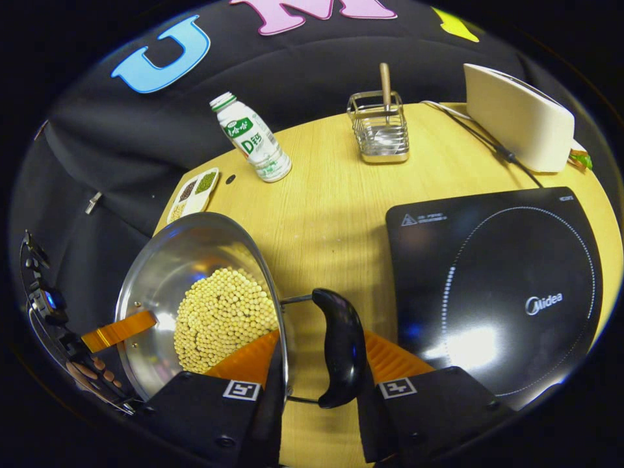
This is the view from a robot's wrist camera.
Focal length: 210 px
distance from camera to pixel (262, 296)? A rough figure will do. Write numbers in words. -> One hundred ninety-three millimetres
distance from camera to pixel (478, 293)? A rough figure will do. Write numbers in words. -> One hundred eighteen millimetres
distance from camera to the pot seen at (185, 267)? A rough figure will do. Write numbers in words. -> Two hundred twenty-four millimetres
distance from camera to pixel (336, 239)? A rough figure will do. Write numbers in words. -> Two hundred fifty-four millimetres
